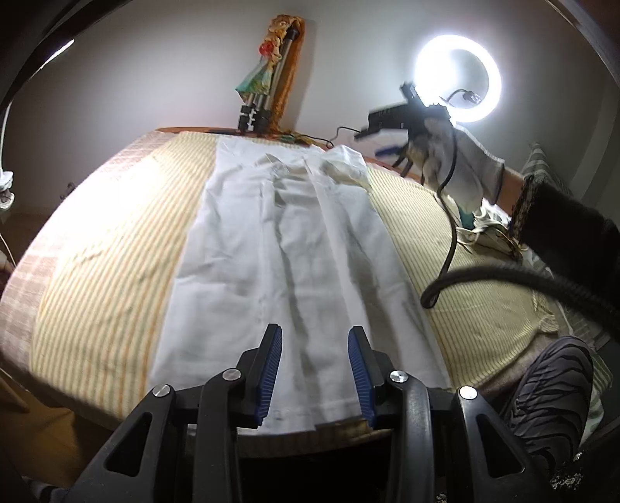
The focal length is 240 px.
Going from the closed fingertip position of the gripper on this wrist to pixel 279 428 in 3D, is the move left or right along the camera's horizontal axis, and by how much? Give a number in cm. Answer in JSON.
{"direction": "left", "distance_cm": 2.0}

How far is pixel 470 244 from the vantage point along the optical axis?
1.272 feet

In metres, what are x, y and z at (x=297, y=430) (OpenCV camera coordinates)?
(-0.009, 0.100, 0.119)

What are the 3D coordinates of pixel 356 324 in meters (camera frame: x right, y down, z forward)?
(0.038, 0.050, 0.200)

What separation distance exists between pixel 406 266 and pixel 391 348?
131 millimetres

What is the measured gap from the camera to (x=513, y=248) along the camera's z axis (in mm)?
417

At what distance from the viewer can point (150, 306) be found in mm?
160

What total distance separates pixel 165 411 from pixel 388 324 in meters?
0.20

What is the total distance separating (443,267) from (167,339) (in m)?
0.34

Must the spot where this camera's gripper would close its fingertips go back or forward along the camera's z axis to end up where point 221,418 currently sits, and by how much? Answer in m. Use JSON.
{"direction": "back", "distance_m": 0.077}

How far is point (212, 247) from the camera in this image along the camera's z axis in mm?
212

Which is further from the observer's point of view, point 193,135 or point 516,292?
point 193,135

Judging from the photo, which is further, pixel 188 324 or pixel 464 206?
pixel 464 206

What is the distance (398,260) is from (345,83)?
47.8cm

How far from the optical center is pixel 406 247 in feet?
1.05

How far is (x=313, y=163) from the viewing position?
0.40 m

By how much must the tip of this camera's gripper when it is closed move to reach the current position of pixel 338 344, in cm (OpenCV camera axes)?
(2.1, 2.8, 5.2)

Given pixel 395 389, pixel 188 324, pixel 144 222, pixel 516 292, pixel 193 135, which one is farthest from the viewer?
pixel 193 135

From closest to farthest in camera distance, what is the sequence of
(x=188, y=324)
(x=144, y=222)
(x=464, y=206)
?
(x=188, y=324)
(x=144, y=222)
(x=464, y=206)

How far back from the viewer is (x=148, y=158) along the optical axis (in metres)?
0.32

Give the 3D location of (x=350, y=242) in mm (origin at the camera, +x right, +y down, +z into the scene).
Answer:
(44, -29, 280)

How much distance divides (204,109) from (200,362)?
0.61 metres

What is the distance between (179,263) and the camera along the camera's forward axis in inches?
7.41

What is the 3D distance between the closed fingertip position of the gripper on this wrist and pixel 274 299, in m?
0.07

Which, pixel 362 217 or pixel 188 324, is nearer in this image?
pixel 188 324

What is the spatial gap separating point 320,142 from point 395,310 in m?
0.52

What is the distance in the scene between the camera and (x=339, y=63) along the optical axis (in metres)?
0.41
